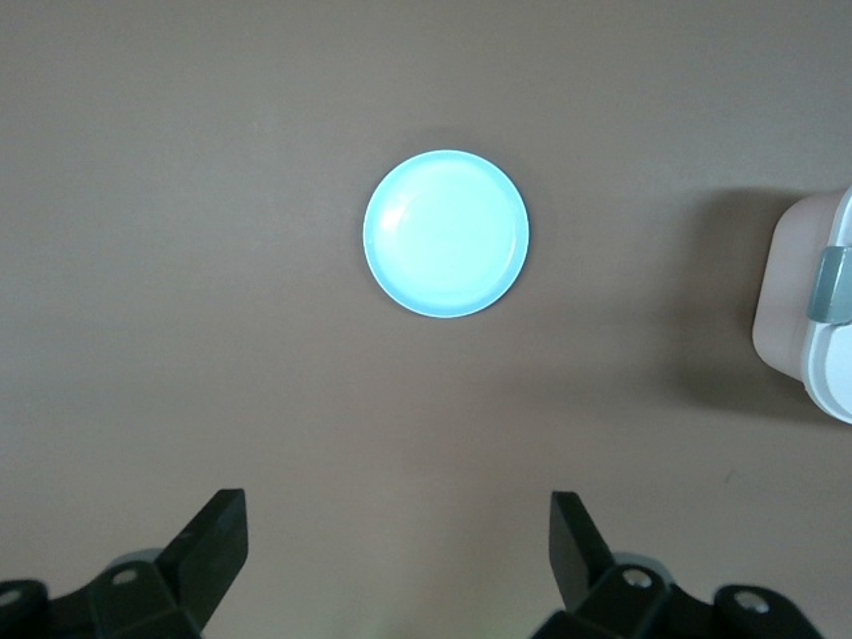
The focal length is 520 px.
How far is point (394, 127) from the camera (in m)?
0.582
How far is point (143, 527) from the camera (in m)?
0.670
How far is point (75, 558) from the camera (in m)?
0.681
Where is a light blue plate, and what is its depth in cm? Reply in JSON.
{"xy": [445, 222], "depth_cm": 58.7}
